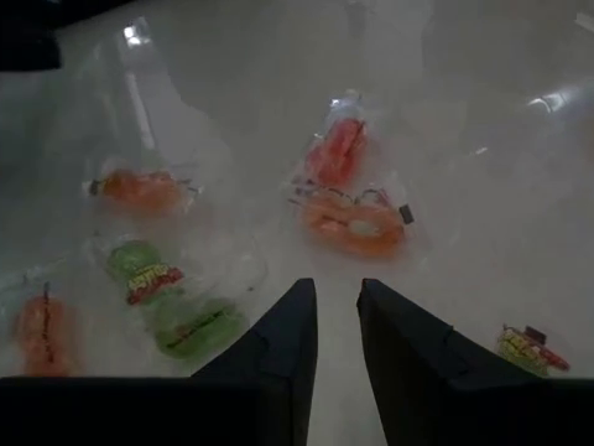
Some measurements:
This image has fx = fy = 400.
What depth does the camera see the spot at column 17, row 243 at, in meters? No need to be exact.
Roughly 0.23 m.

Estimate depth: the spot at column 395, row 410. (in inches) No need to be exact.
Roughly 3 in from the viewpoint.

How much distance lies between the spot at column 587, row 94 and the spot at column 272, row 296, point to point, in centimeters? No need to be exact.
Best guess: 21 cm.

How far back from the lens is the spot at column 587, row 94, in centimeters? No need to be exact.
The camera is 22 cm from the spot at column 587, row 94.

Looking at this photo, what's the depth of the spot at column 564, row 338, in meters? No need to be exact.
I'd estimate 0.15 m.

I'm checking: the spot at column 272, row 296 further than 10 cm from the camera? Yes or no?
yes

